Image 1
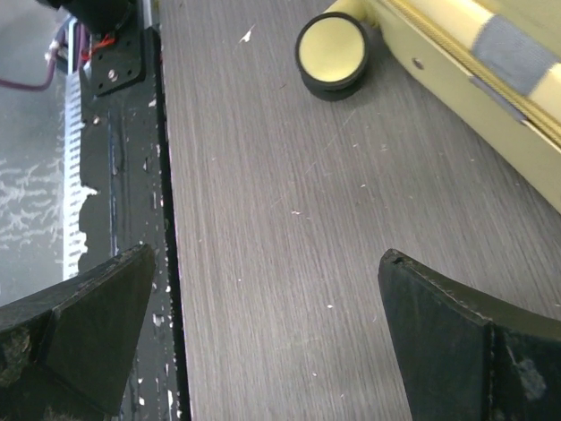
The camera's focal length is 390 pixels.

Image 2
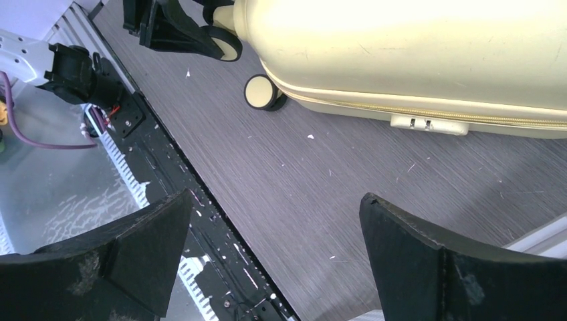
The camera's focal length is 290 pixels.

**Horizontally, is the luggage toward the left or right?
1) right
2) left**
1) right

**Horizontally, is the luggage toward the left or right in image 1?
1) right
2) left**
1) right

